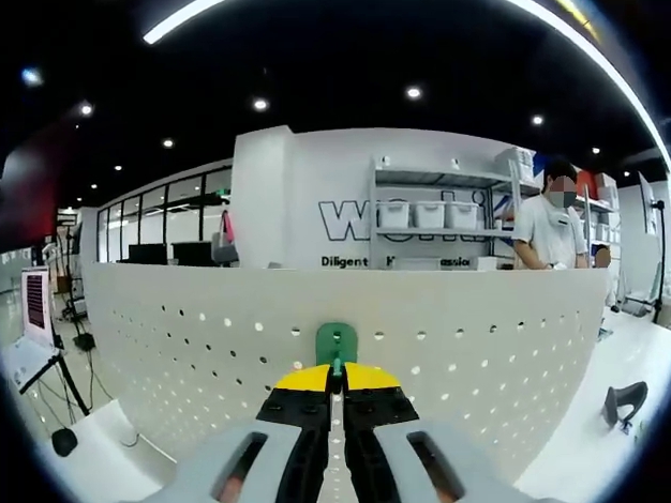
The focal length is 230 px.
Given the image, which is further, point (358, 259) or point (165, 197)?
point (165, 197)

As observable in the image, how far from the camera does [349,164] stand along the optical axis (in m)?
2.542

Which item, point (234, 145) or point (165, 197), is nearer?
point (234, 145)

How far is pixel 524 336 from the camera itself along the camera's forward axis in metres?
0.112

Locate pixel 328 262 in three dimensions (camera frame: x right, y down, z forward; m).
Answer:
(-0.080, 0.129, 2.592)

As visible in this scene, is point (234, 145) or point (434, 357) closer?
point (434, 357)

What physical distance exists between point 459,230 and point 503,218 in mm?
871

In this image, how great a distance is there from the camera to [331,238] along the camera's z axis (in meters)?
2.581

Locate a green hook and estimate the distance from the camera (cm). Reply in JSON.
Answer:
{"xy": [334, 341], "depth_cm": 12.6}

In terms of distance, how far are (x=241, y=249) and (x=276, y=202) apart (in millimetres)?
670

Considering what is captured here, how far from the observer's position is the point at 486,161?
2301 millimetres

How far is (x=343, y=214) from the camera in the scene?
8.392 feet

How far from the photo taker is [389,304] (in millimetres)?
126

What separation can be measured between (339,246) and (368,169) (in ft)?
3.176

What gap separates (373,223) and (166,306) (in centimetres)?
184.3

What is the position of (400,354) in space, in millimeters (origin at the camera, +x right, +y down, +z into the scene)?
(40, 64, 127)

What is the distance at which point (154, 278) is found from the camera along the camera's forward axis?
15.4 cm

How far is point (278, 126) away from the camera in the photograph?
2411 mm
